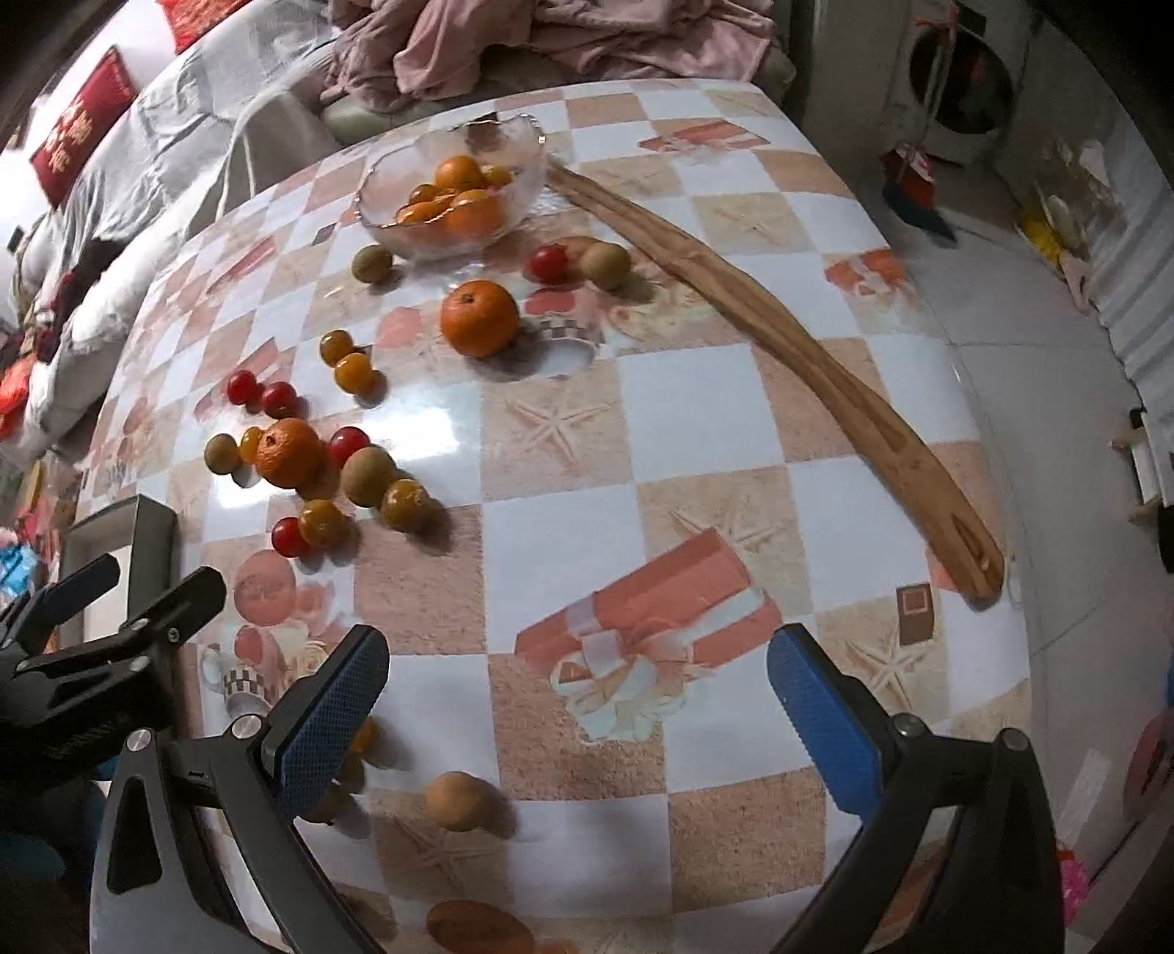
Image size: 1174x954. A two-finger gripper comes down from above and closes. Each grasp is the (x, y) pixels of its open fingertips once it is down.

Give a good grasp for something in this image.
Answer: [[428, 752], [507, 834]]

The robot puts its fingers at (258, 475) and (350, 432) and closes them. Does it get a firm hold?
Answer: Yes

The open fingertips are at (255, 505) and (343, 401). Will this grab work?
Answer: Yes

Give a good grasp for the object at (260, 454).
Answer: [[277, 509], [328, 412]]

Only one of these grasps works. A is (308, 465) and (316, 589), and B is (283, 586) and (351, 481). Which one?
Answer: B

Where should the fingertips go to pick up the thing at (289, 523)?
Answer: [[263, 540], [374, 522]]

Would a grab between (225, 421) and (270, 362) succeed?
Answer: Yes

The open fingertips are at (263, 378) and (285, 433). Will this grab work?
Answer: No

